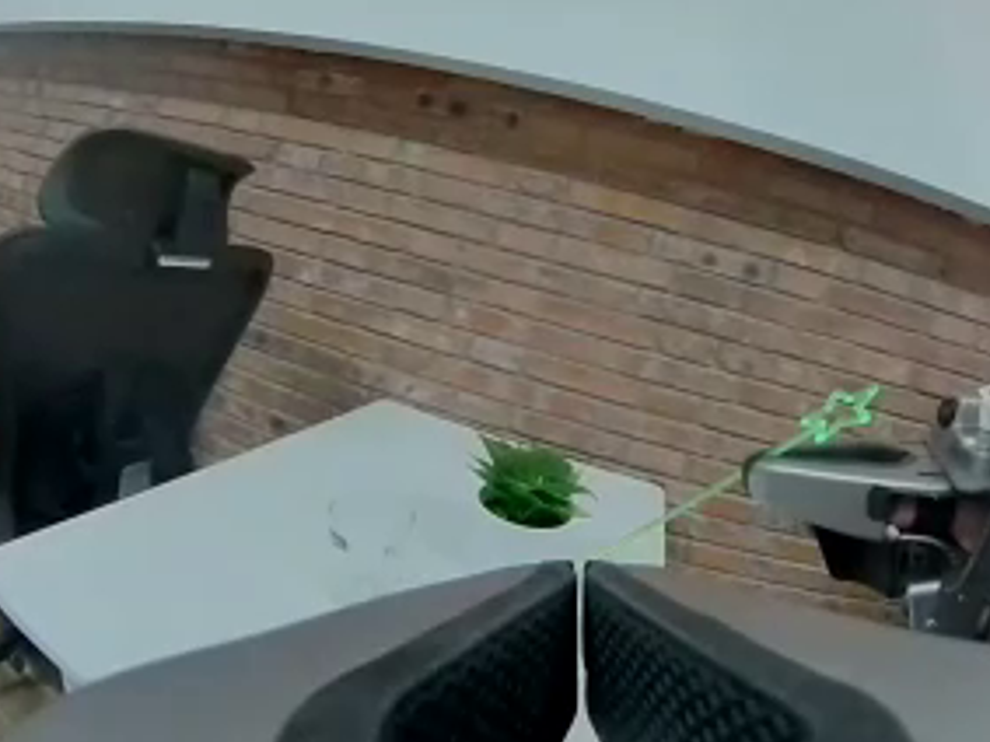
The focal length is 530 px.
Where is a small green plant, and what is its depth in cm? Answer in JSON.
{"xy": [529, 484], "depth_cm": 56.2}
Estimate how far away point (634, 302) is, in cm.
102.4
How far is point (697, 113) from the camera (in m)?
0.871
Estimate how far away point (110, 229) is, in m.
0.591
